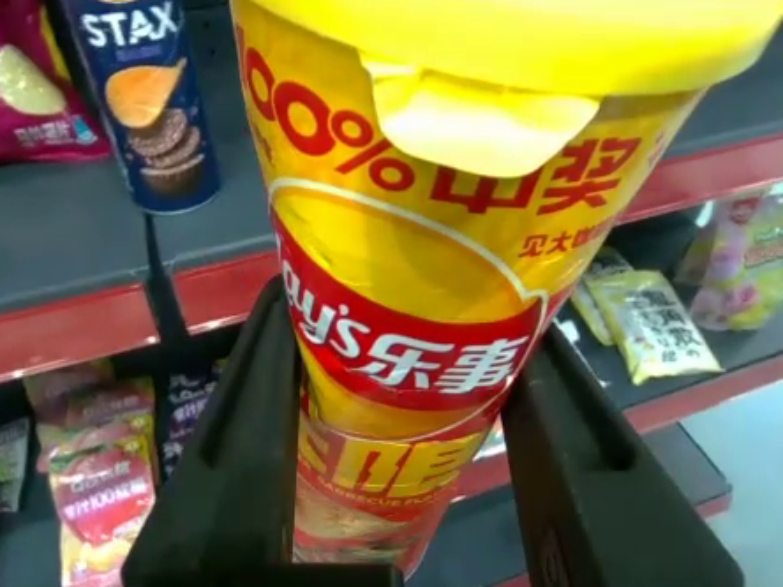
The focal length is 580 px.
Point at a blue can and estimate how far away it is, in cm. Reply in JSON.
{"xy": [127, 23], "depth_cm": 30.7}
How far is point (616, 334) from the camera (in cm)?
82.4
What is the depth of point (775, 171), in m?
0.456
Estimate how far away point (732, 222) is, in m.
0.757
